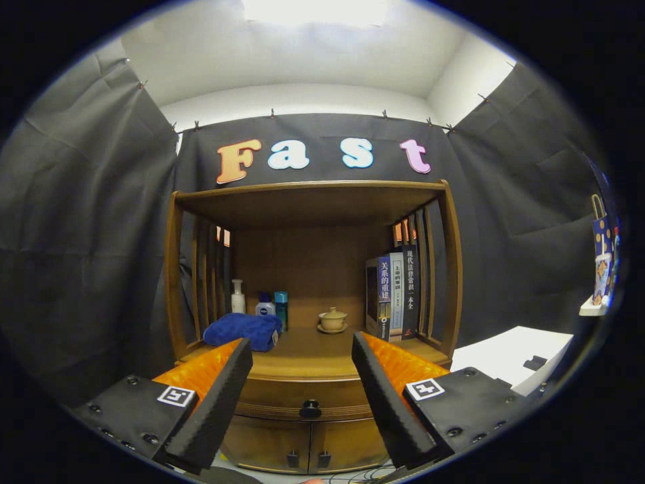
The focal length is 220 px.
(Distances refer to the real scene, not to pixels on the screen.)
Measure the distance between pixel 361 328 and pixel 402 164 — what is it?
102.0cm

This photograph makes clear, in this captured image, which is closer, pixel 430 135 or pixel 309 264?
pixel 309 264

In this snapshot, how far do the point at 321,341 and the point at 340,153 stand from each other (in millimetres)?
1069

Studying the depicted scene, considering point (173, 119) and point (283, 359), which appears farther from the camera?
point (173, 119)

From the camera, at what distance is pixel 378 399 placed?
7.2cm

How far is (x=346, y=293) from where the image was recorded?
2.591 feet

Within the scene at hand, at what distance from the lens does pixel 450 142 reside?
122.1cm

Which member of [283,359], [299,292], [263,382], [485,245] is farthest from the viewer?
[485,245]

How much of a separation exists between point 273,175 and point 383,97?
118.2 centimetres

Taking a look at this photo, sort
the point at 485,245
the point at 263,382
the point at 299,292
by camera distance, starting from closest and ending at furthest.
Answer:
the point at 263,382 → the point at 299,292 → the point at 485,245

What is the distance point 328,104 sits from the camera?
1.266m

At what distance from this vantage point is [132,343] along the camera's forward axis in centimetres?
63.0

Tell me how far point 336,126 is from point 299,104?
15.46 inches

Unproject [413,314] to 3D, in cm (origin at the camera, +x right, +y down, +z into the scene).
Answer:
(24.4, 21.4, 51.5)

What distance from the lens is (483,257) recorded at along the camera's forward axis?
3.557ft

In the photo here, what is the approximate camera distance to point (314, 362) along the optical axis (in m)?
0.427

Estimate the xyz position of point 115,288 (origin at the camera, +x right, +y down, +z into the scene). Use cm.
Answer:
(-87.6, 21.8, 60.9)

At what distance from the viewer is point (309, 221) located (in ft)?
2.293

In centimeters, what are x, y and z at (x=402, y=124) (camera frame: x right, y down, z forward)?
(55.4, -89.9, 120.3)

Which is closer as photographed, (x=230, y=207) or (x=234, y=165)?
(x=230, y=207)

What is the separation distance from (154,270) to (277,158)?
98.3cm

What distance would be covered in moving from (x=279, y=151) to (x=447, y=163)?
1049 millimetres

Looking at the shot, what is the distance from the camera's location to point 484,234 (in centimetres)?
108.2
